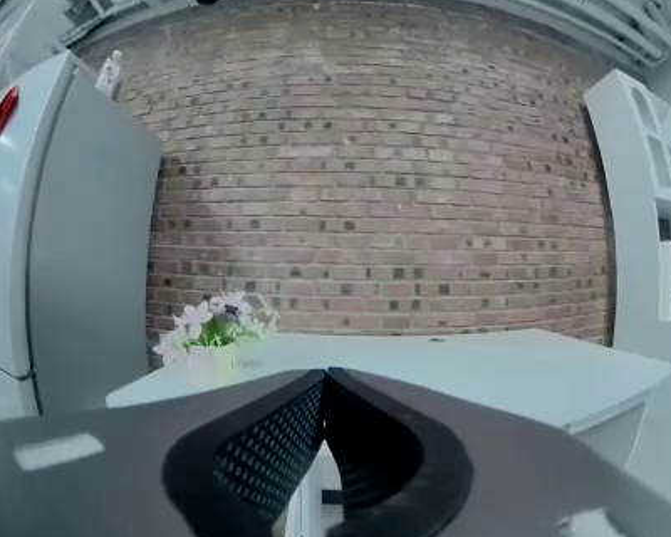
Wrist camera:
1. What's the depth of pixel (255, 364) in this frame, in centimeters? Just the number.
59.8
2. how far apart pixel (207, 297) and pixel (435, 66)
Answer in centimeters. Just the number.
142.0
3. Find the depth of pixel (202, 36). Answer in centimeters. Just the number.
92.4
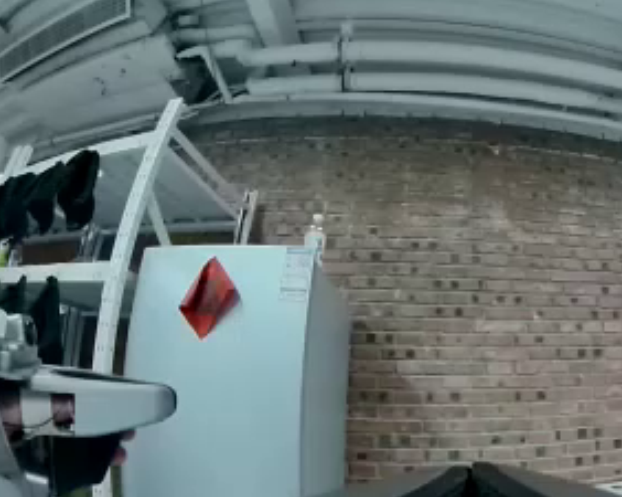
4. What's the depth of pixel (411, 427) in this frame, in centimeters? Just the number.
114.3
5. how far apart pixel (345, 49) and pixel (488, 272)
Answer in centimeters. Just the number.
114.2
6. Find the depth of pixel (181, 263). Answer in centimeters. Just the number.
95.3
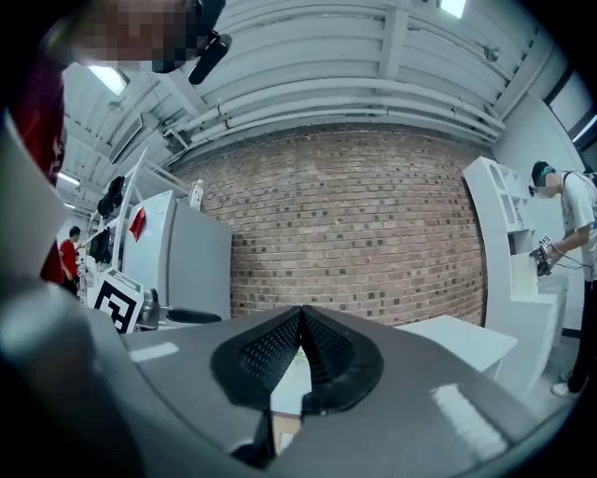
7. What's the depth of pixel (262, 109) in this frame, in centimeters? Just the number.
99.2
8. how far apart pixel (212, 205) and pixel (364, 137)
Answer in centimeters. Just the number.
153.8
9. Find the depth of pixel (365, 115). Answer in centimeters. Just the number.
110.9
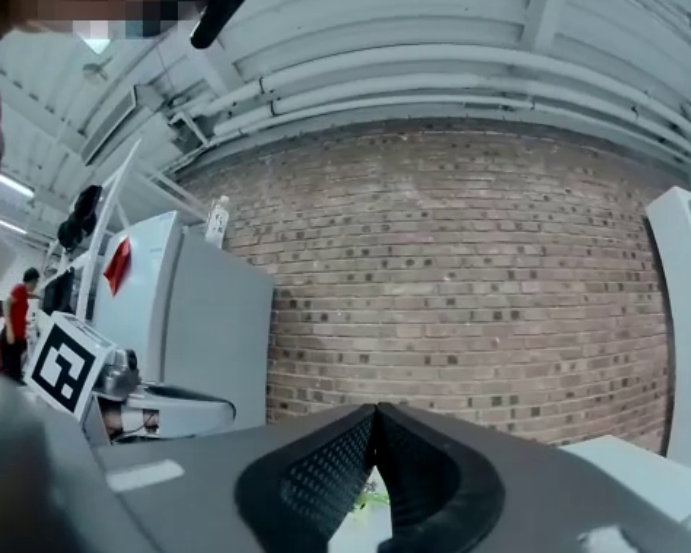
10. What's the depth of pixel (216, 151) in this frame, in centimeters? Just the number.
165.8
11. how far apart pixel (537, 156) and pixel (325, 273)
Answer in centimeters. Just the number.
133.0
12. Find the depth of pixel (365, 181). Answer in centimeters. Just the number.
111.8
